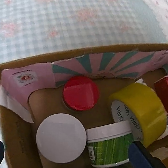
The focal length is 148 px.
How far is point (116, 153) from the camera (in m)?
0.168
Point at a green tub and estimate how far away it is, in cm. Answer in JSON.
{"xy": [108, 147], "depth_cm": 17.2}
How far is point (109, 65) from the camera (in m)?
0.192
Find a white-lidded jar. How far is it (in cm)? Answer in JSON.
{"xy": [61, 138], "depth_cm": 18.8}
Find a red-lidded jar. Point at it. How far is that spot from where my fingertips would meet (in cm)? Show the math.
Where the fingertips would meet: at (66, 138), depth ≈ 13.1 cm
Red-lidded jar: at (80, 93), depth ≈ 20.3 cm
Ahead = object depth - fingertip depth = 20.3 - 13.1 = 7.2 cm
Right of the fingertips ≈ 1.9 cm
Down from the fingertips ≈ -4.3 cm
Straight-line distance = √(ahead² + right² + down²) = √(7.2² + 1.9² + (-4.3)²) = 8.6 cm
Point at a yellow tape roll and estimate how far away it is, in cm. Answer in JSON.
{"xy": [141, 108], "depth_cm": 16.2}
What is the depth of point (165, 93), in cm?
22.9
